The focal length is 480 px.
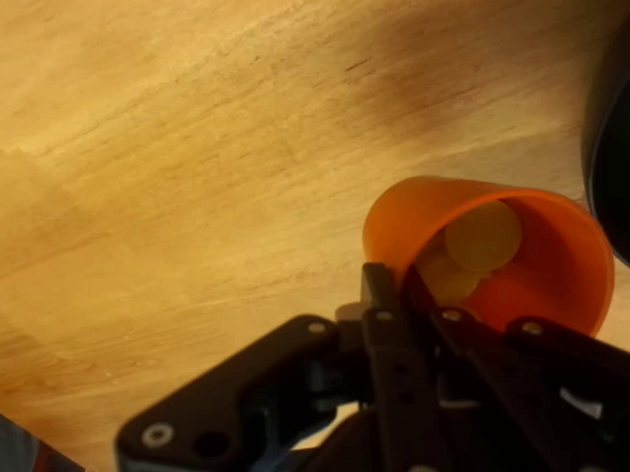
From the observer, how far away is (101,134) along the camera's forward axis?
0.269m

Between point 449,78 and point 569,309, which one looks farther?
point 449,78

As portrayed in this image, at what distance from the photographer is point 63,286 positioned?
36.0cm

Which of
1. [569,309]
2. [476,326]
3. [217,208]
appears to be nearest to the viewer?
[476,326]

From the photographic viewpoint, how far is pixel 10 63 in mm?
246

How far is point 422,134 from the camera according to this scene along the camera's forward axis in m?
0.251

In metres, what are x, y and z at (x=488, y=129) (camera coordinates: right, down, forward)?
(0.087, -0.054, 0.246)

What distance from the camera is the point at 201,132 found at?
262mm

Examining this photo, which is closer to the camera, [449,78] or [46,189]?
[449,78]

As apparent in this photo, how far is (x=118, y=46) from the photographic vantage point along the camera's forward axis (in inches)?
9.25

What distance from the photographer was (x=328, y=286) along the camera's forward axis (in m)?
0.331

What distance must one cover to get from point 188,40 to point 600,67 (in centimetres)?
18.6

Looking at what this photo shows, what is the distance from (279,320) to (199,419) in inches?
10.70

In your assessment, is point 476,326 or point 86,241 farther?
point 86,241

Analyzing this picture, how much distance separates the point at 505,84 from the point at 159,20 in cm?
16.6

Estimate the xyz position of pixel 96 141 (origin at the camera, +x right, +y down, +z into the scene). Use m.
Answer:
(-0.125, -0.054, 0.273)

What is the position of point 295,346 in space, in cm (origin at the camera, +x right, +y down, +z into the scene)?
(-0.5, 2.6, 11.2)

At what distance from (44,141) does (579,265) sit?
279mm

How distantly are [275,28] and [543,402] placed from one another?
194 millimetres

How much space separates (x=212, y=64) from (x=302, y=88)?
0.046m

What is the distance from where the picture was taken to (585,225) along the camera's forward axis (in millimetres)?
165

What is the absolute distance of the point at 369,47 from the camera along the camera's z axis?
0.225 m

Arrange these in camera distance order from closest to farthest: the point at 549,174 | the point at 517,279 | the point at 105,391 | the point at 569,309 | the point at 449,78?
1. the point at 569,309
2. the point at 517,279
3. the point at 449,78
4. the point at 549,174
5. the point at 105,391
